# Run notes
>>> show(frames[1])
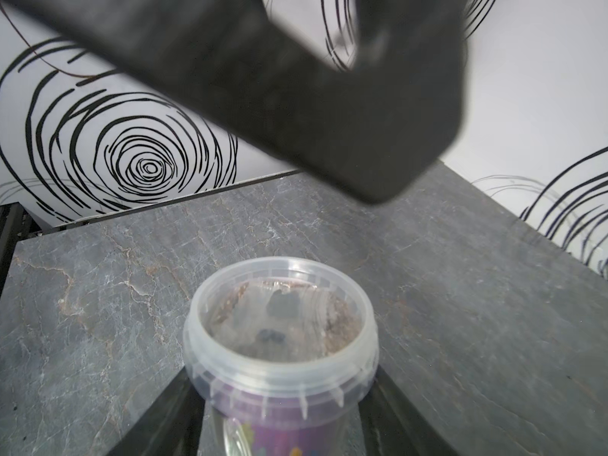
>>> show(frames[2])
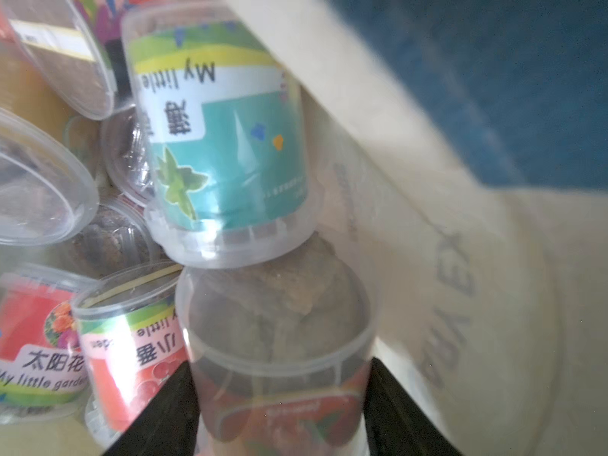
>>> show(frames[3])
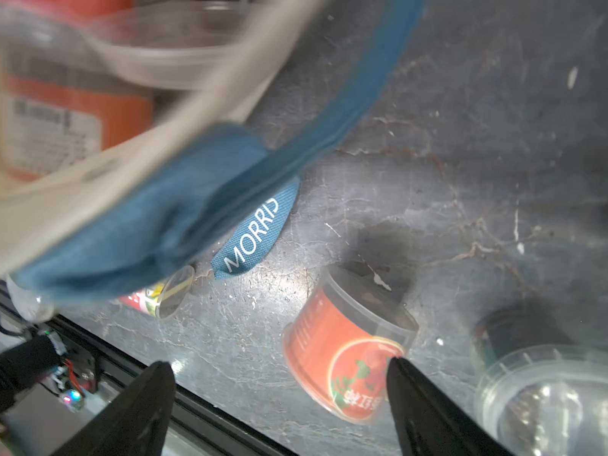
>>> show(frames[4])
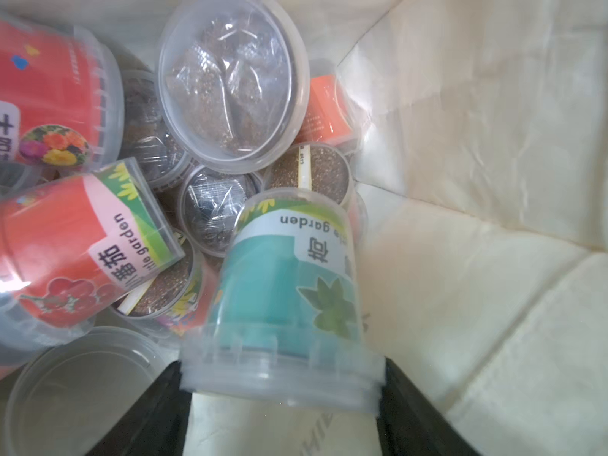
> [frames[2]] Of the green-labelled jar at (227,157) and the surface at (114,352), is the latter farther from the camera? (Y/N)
Y.
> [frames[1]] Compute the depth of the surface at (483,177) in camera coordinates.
Approximately 52.0 cm.
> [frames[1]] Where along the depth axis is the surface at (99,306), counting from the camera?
Approximately 26.0 cm.
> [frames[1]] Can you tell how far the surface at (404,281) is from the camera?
Approximately 33.7 cm.
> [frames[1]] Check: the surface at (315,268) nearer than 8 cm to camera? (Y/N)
N.
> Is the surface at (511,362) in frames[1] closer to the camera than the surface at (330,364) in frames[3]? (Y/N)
N.
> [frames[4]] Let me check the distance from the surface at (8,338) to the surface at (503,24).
Approximately 19.7 cm.
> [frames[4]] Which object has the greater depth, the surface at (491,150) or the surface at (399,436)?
The surface at (491,150).
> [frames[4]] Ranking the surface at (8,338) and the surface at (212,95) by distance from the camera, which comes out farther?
The surface at (212,95).
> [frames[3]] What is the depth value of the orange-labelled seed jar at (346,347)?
Approximately 13.6 cm.
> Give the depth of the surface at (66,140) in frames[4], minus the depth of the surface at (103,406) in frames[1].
-10.1 cm.
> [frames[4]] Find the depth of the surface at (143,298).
Approximately 12.7 cm.
